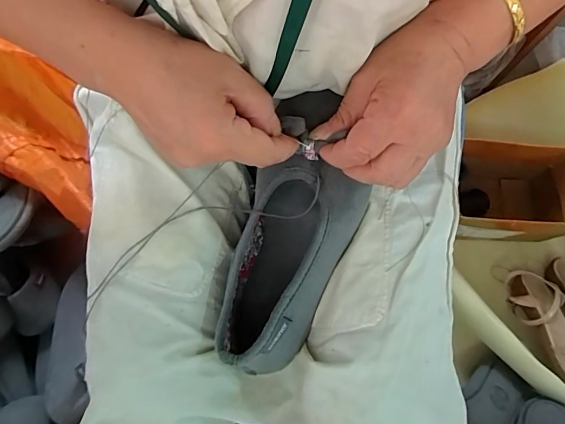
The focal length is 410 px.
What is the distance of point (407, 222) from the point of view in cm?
33.2

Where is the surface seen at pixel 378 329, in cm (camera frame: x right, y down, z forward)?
(7.3, 8.8, 31.2)

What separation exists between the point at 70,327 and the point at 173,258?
0.383m

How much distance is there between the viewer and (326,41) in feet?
0.780

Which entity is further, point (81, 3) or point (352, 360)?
point (352, 360)

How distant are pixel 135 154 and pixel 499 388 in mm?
652

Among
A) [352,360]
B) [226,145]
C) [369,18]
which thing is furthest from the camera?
[352,360]

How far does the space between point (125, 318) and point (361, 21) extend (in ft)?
0.877

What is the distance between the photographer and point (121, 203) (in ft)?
1.126

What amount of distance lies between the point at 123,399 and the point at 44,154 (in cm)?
43.1

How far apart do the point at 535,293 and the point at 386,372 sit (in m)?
0.549

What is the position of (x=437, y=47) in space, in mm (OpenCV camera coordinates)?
(103, -109, 259)

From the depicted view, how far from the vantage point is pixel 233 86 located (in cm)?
25.5

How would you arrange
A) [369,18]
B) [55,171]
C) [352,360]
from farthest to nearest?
1. [55,171]
2. [352,360]
3. [369,18]

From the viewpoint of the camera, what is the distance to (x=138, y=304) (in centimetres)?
32.1

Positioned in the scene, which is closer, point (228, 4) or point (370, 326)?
point (228, 4)

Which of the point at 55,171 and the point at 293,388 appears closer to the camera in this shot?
the point at 293,388

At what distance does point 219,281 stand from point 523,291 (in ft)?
2.059

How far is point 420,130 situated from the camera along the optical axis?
0.251 metres

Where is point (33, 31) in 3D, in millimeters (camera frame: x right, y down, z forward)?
(-142, -103, 235)

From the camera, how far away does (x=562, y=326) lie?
67.5 cm

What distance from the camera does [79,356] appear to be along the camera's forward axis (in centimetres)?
59.0

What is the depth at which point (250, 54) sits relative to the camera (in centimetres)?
26.0
